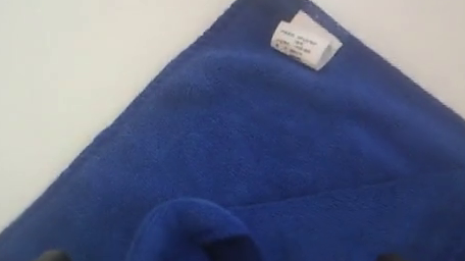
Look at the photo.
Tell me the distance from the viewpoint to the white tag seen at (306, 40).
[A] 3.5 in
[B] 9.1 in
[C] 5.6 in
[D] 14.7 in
B
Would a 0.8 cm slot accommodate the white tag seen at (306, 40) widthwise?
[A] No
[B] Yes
A
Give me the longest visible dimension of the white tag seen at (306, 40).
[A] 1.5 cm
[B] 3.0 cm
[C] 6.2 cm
B
